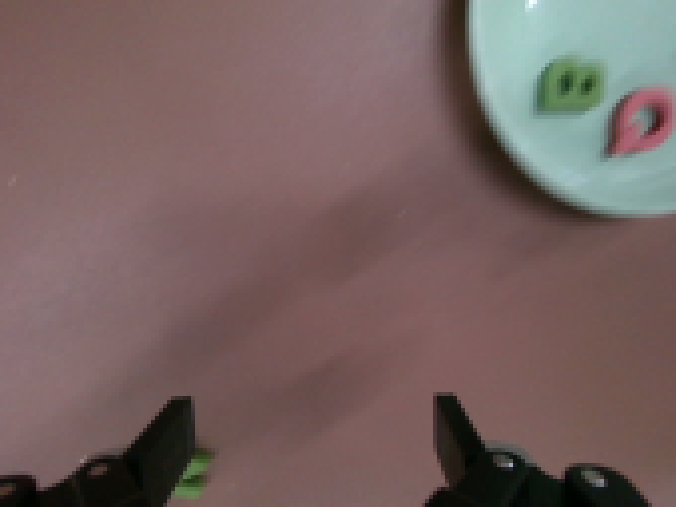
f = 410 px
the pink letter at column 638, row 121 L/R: right
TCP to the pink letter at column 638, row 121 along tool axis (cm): 6.8
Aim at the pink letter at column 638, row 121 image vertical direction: up
